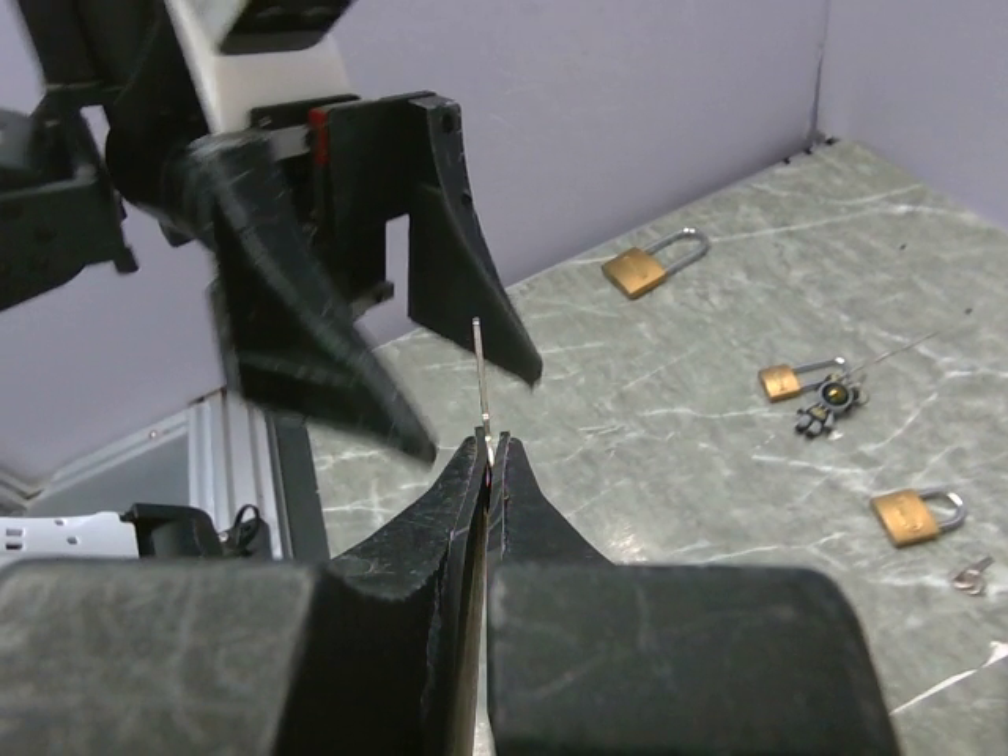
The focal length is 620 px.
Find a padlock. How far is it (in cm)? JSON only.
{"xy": [907, 520], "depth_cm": 43.9}
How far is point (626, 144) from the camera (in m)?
0.677
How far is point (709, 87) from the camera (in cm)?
66.7
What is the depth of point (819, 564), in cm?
44.5
